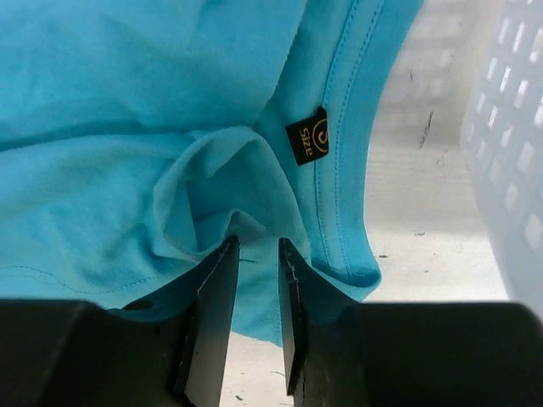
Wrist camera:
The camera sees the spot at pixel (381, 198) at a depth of 6.1 inches.
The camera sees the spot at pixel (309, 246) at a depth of 6.4 inches.
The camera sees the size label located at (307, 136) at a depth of 4.9 inches.
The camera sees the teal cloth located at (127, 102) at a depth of 4.6 inches.
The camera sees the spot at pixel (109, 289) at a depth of 5.7 inches.
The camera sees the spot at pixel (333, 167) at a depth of 5.5 inches.
